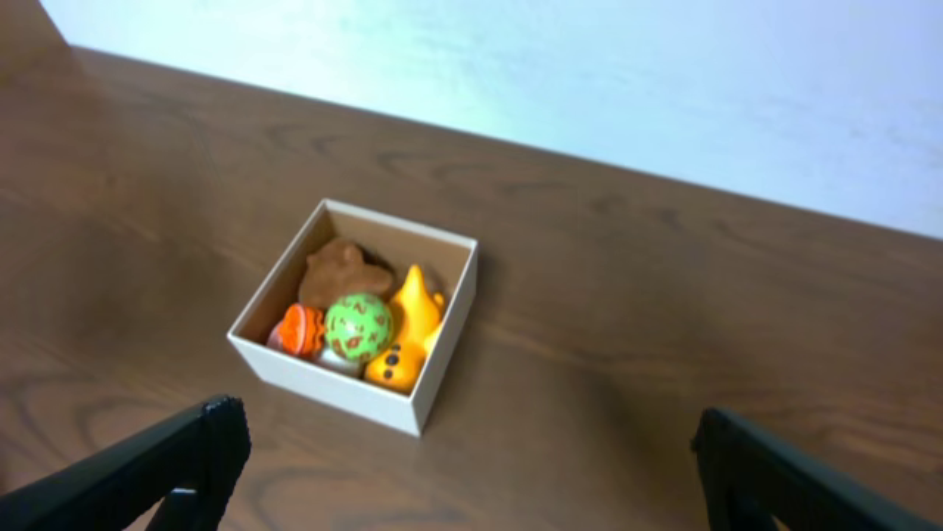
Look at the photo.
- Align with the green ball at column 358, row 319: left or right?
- Left
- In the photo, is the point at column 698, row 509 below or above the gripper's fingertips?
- Below
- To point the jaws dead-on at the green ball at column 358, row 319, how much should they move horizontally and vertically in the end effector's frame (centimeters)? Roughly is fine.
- Left: 10 centimeters, down: 16 centimeters
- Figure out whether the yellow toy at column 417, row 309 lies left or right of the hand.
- Left
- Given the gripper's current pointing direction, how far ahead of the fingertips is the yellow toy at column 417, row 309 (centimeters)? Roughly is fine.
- 36 centimeters
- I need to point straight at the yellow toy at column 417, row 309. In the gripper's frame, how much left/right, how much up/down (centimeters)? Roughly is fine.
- Left: 5 centimeters, down: 18 centimeters
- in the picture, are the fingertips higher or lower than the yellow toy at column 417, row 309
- Lower
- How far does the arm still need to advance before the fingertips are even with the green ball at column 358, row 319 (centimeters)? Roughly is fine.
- 30 centimeters
